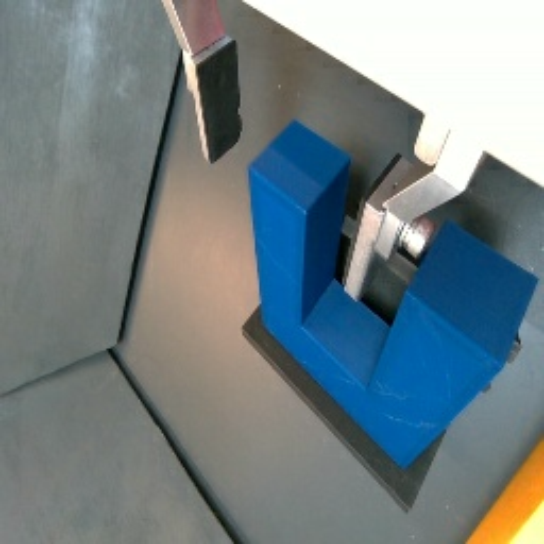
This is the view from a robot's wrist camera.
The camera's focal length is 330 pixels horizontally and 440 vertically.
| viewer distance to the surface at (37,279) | 0.32 metres |
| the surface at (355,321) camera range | 0.17 metres |
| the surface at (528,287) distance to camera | 0.10 metres |
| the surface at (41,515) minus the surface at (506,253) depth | 0.14 metres |
